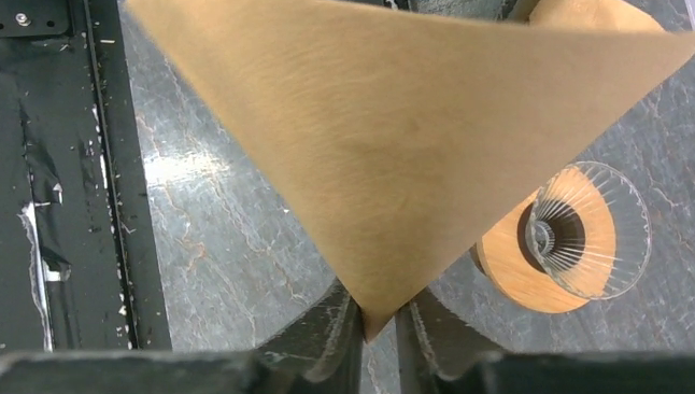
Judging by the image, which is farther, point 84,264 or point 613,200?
point 84,264

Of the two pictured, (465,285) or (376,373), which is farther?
(465,285)

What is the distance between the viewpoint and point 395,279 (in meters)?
0.11

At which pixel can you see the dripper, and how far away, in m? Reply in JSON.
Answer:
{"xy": [586, 228], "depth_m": 0.358}

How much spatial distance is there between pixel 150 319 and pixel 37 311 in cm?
9.0

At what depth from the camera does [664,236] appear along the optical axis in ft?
1.76

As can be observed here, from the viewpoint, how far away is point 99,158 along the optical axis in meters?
0.45

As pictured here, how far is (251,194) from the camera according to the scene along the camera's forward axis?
46.8 centimetres

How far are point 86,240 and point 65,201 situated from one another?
40 mm

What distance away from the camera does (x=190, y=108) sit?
473 millimetres

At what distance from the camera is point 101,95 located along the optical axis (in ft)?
1.52

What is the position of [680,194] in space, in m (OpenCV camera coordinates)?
(0.421, -0.004, 0.550)

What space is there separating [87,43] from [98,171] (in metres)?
0.13

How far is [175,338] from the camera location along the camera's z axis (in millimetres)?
435

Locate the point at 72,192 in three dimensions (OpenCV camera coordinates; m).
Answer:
(-0.249, -0.004, 0.442)

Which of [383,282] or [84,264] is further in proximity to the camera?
[84,264]

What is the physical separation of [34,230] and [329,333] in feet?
1.44

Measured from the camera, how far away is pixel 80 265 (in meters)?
0.43
